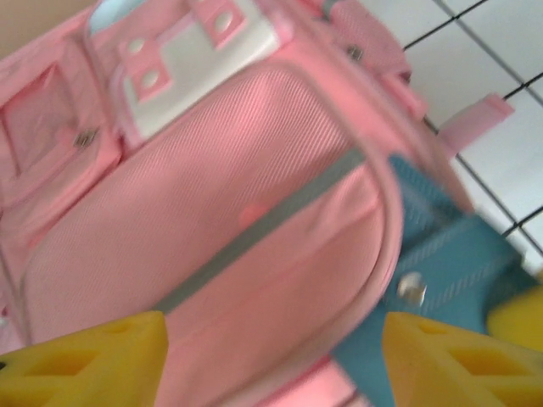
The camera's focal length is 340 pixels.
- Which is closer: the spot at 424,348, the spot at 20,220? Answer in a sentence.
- Of the spot at 424,348 and the spot at 20,220, the shallower in depth is the spot at 424,348.
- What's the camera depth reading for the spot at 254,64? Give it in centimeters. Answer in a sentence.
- The spot at 254,64 appears at a camera distance of 19.3 centimeters.
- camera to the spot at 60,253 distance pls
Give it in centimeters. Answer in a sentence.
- The picture puts the spot at 60,253 at a depth of 20.0 centimeters.
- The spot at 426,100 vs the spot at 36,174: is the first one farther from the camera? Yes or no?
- Yes
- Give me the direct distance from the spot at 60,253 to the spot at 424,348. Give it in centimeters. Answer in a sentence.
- The segment joining the spot at 60,253 and the spot at 424,348 has a length of 20.5 centimeters.
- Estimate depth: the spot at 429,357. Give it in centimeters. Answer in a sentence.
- In camera coordinates, the spot at 429,357 has a depth of 6.8 centimeters.
